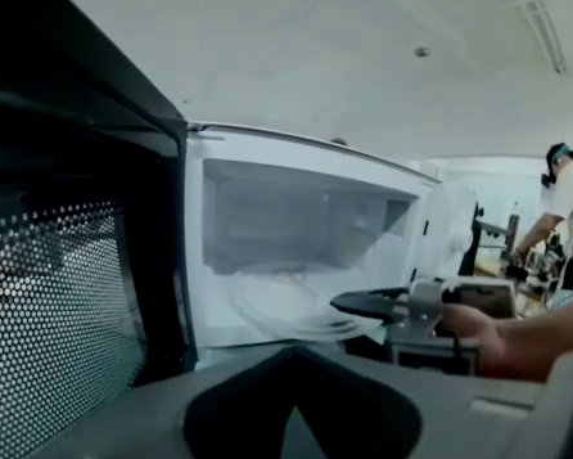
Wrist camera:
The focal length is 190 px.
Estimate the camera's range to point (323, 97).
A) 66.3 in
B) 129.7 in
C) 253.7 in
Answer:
B) 129.7 in
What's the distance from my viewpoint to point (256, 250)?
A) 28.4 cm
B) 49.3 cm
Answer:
B) 49.3 cm
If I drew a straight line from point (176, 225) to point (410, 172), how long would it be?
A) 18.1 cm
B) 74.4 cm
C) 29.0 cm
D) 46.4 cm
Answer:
C) 29.0 cm
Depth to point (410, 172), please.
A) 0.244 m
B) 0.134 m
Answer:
A) 0.244 m
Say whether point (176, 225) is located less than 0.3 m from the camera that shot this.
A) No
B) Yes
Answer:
B) Yes
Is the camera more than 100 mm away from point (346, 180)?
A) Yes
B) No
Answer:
A) Yes
